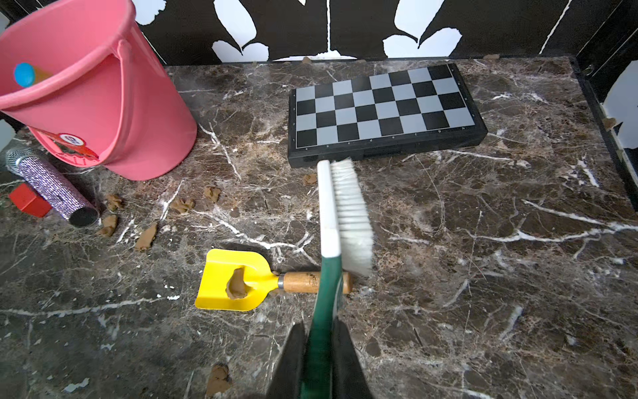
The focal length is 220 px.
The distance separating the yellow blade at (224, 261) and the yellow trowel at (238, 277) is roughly 2.9cm.
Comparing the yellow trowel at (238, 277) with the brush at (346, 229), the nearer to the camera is the brush.
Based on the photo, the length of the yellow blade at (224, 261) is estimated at 10.0cm.
